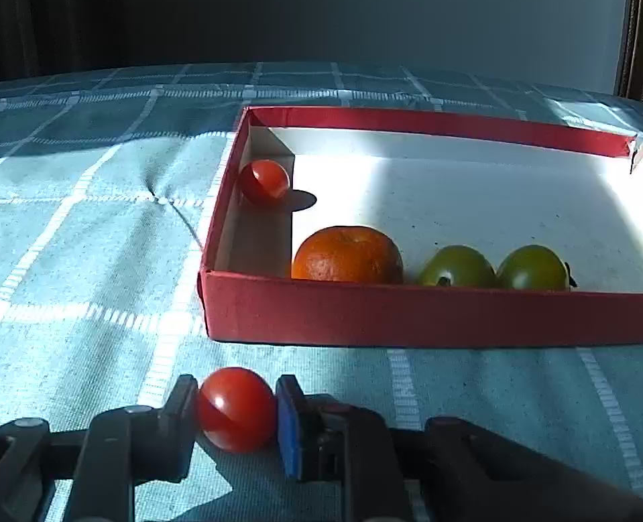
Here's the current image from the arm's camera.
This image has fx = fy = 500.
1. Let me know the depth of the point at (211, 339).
It's roughly 19.4 centimetres from the lens.
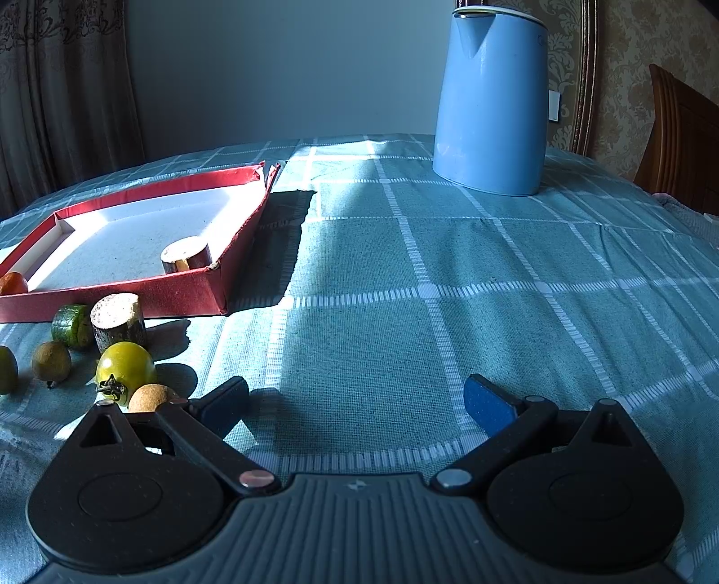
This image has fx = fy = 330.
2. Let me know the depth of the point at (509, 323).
It's roughly 18.8 centimetres from the lens.
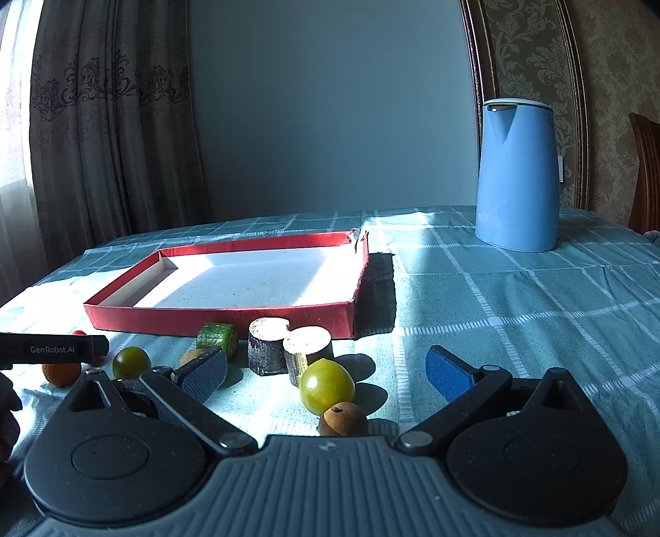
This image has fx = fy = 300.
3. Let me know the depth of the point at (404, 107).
It's roughly 98.9 centimetres from the lens.
